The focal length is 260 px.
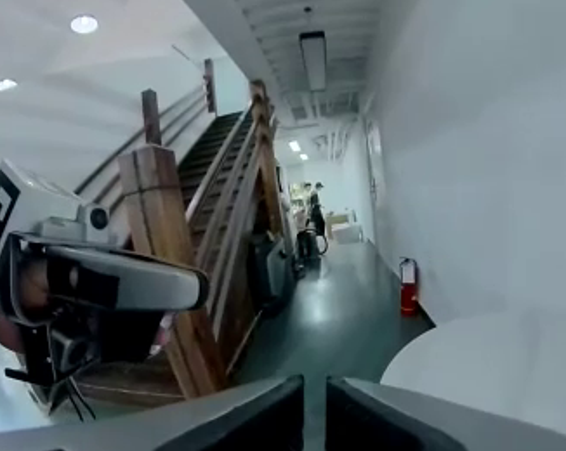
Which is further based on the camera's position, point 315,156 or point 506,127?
point 315,156

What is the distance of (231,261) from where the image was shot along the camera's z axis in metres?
1.855

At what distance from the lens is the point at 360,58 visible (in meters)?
2.784

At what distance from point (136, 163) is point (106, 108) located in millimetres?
2318

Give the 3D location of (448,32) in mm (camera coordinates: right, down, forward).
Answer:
(732, -922, 921)

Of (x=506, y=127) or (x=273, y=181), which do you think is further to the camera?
(x=273, y=181)

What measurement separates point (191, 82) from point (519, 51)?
4.842 m

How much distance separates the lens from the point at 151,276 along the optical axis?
14.9 cm

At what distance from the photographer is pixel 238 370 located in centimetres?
155.4

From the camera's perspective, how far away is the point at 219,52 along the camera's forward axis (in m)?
4.612

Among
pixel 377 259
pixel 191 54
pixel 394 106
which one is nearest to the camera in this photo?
pixel 394 106

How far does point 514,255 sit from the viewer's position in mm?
693

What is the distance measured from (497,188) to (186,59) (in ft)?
16.510

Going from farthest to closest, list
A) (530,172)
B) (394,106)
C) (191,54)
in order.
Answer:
1. (191,54)
2. (394,106)
3. (530,172)

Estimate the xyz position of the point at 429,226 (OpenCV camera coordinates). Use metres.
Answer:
(0.956, -0.006, 1.544)

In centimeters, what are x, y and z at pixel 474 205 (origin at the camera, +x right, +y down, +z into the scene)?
(82.9, -10.2, 95.8)

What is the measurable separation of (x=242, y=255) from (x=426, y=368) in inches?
70.66

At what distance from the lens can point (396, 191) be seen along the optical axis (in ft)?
7.663

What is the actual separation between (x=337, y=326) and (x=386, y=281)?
40.20 inches

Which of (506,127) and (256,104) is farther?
(256,104)

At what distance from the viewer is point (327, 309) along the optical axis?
2.267m

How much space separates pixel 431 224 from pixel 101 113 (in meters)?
3.179

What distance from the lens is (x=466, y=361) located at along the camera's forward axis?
33.3cm
